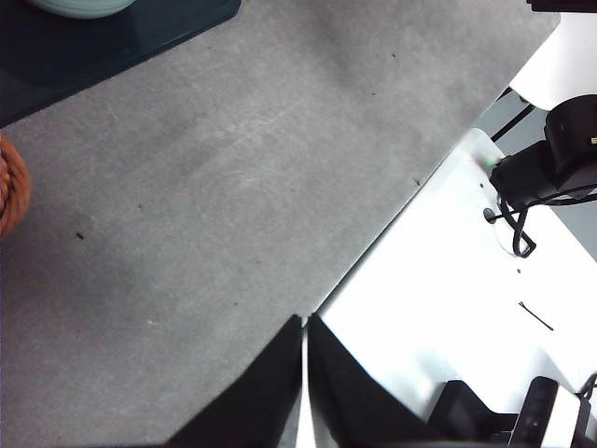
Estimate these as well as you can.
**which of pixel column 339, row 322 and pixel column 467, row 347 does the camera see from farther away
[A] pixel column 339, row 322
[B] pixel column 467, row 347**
B

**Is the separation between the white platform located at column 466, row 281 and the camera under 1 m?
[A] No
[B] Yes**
B

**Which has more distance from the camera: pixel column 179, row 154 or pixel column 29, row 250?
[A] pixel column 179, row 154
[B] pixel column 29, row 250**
A

